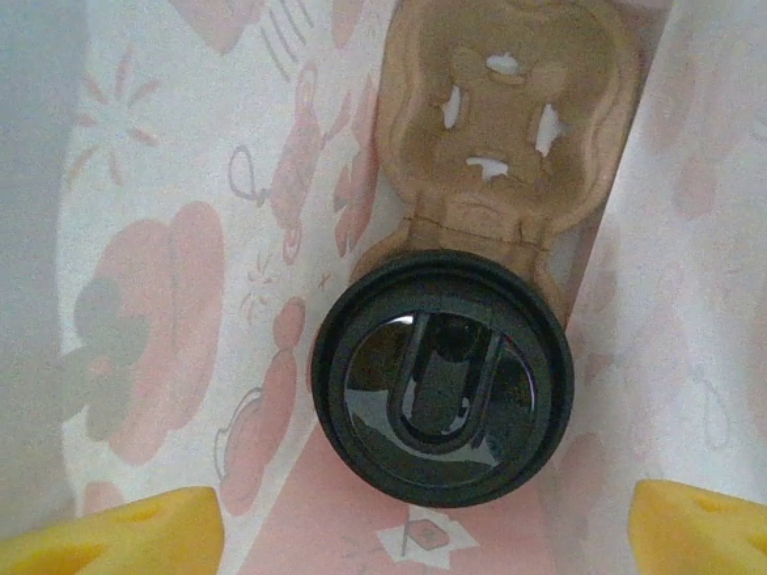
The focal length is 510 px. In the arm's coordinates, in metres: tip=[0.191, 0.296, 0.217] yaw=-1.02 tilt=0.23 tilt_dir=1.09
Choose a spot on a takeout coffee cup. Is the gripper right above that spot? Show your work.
Takeout coffee cup: at (443, 377)
Spot straight below the gripper: (449, 376)
Gap right in the image ~ -0.003 m
Gap up in the image ~ -0.001 m
Image right, in the arm's axes = (cos(yaw), sin(yaw)) = (cos(-1.02), sin(-1.02)) = (0.523, -0.852)
Image up, in the arm's axes = (-sin(yaw), cos(yaw)) = (0.852, 0.523)
Move = gap right * image right + gap up * image up = -0.003 * (0.523, -0.852) + (-0.001) * (0.852, 0.523) = (-0.002, 0.002) m
New position = tip + move = (0.191, 0.296) + (-0.002, 0.002) = (0.189, 0.298) m
Length of the move = sqrt((-0.002)**2 + 0.002**2) = 0.003 m
Lined up (within 0.02 m)? 0.003 < 0.02, so yes
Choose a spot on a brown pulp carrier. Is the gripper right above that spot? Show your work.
Brown pulp carrier: at (505, 80)
Spot straight below the gripper: (449, 376)
Gap right in the image ~ 0.020 m
Gap up in the image ~ 0.107 m
Image right, in the arm's axes = (cos(yaw), sin(yaw)) = (cos(-1.02), sin(-1.02)) = (0.523, -0.852)
Image up, in the arm's axes = (-sin(yaw), cos(yaw)) = (0.852, 0.523)
Move = gap right * image right + gap up * image up = 0.020 * (0.523, -0.852) + 0.107 * (0.852, 0.523) = (0.102, 0.039) m
New position = tip + move = (0.191, 0.296) + (0.102, 0.039) = (0.293, 0.335) m
Length of the move = sqrt(0.102**2 + 0.039**2) = 0.109 m
Lined up (within 0.02 m)? 0.109 >= 0.02, so no
